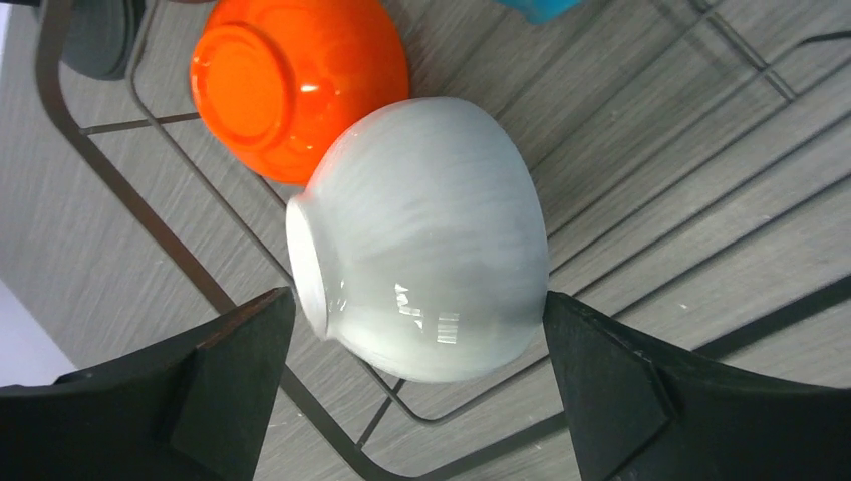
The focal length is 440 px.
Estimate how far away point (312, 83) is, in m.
0.185
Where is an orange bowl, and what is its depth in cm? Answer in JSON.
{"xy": [299, 65], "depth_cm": 18.1}
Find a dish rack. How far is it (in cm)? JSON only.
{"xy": [834, 293], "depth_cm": 19.3}
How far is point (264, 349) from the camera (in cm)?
11.9
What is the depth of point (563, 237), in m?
0.235
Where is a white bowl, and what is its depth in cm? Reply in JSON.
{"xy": [417, 234], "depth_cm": 11.8}
